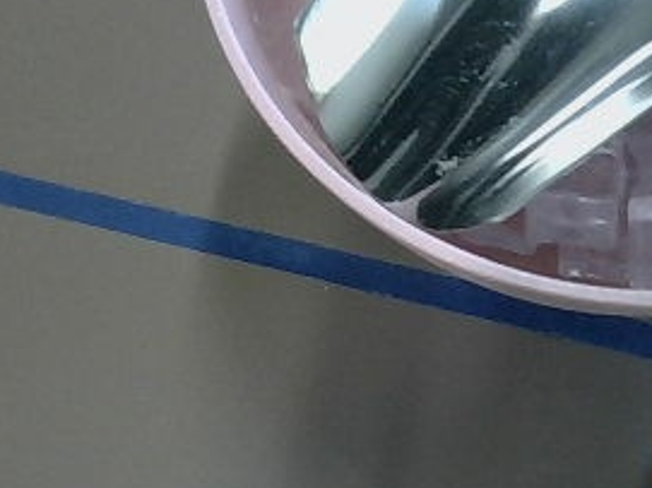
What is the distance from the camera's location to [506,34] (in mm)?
261

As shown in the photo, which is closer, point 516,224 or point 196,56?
point 516,224

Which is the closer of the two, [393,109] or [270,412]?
[393,109]

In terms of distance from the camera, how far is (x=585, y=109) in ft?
0.83

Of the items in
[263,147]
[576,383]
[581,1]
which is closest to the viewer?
[581,1]

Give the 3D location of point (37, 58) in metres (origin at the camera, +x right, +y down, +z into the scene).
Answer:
(-0.089, -0.057, 0.359)

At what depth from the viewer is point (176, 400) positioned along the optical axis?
0.32 m

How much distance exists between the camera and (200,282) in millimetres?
330

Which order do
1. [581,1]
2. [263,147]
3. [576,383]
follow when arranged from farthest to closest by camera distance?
1. [263,147]
2. [576,383]
3. [581,1]

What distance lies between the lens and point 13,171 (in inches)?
13.74

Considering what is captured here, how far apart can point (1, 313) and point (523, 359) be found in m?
0.15

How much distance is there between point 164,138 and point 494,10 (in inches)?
4.83

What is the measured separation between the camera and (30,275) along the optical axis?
33.8 cm

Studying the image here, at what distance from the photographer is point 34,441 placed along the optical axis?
32.4 centimetres

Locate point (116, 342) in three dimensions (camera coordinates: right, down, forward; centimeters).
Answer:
(-6.1, 2.9, 32.8)

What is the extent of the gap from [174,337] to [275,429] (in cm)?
4.1

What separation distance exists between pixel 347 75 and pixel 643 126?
7.3cm

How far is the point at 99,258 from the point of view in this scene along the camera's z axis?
13.26 inches

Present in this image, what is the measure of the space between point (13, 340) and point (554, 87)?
0.18 metres

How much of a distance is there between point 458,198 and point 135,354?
0.12 m

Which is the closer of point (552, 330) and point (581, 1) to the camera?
point (581, 1)

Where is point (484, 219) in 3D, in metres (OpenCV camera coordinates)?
(0.037, -0.006, 0.255)

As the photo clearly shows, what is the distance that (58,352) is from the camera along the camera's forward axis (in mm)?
330
